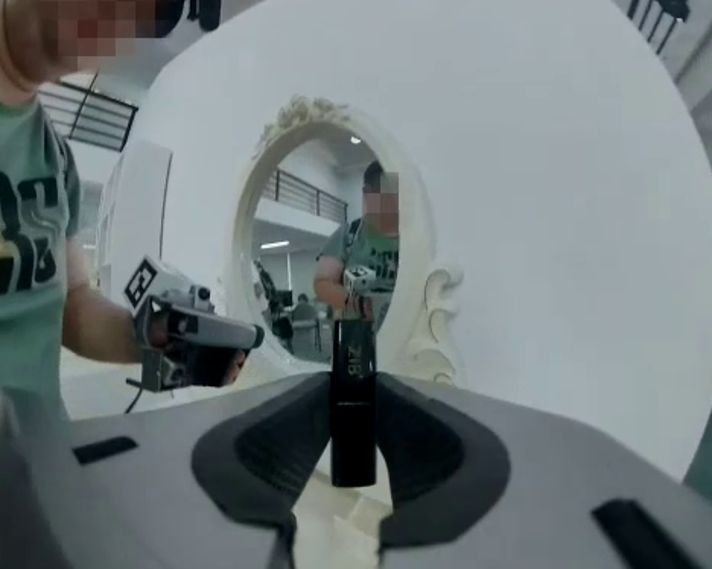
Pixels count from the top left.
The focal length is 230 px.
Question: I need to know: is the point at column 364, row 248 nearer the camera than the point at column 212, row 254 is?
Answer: yes

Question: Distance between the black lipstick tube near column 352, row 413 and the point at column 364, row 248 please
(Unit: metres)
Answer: about 0.385 m

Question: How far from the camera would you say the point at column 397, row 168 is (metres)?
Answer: about 0.360 m

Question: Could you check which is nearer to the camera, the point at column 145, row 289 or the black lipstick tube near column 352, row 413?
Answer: the black lipstick tube near column 352, row 413

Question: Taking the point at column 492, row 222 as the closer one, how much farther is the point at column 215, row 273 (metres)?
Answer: about 0.335 m

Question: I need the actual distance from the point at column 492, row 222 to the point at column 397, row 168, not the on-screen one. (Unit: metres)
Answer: about 0.180 m

